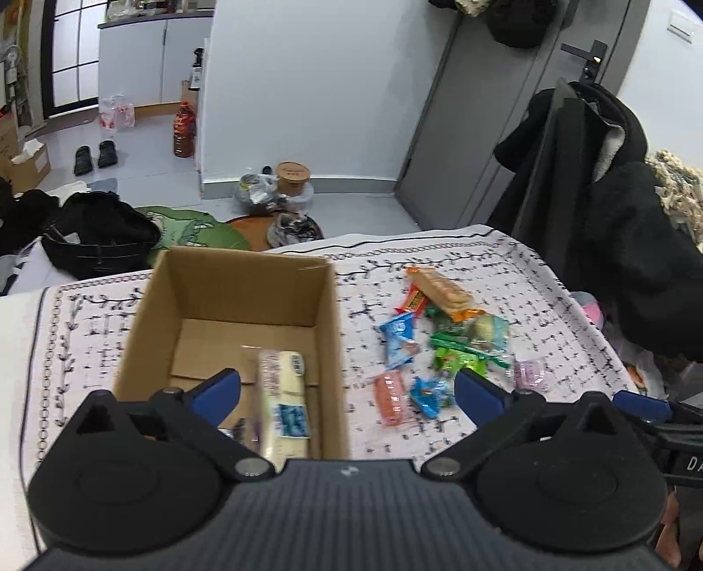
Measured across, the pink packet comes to three centimetres.
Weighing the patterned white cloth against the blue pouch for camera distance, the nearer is the blue pouch.
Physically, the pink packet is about five centimetres in length.
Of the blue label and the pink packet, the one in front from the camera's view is the blue label.
